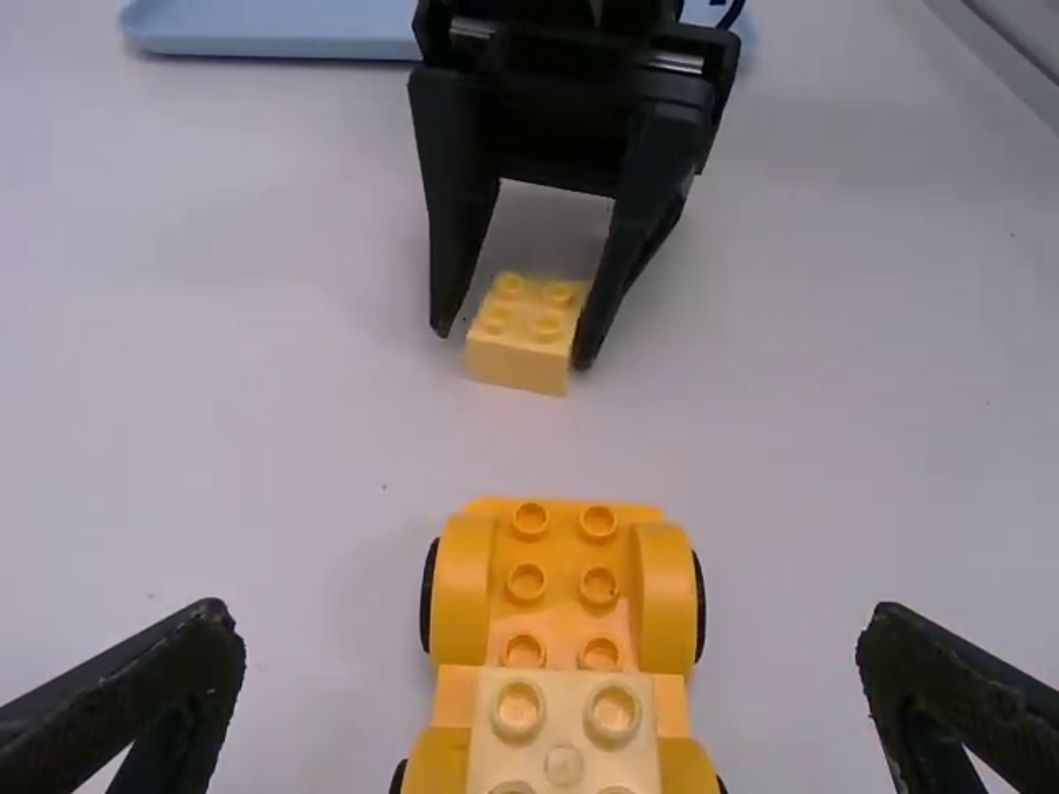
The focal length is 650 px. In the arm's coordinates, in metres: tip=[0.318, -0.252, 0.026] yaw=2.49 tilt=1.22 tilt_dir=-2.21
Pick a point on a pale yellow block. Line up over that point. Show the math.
Pale yellow block: pixel (566, 736)
Where the gripper would land: (552, 699)
Offset right in the image: about 0.002 m
Offset up in the image: about -0.006 m
Image right, in the arm's axes = (cos(yaw), sin(yaw)) = (cos(2.49), sin(2.49)) = (-0.795, 0.606)
Image up, in the arm's axes = (-sin(yaw), cos(yaw)) = (-0.606, -0.795)
Move = offset right * image right + offset up * image up = 0.002 * (-0.795, 0.606) + (-0.006) * (-0.606, -0.795) = (0.002, 0.006) m
New position = tip + move = (0.318, -0.252) + (0.002, 0.006) = (0.320, -0.246) m
Distance to move = sqrt(0.002^2 + 0.006^2) = 0.006 m
Lined up already (within 0.02 m)? 0.006 < 0.02, so yes
